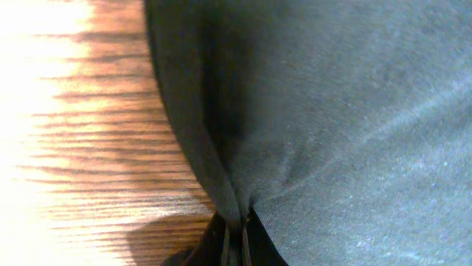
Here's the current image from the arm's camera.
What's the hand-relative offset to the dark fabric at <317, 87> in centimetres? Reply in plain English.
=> Should be 2.5cm right, 5.3cm up and 0.1cm forward.
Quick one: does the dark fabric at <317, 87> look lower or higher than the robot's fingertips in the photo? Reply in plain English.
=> The dark fabric at <317, 87> is higher in the photo.
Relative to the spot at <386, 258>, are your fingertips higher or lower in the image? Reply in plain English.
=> The fingertips are higher in the image.
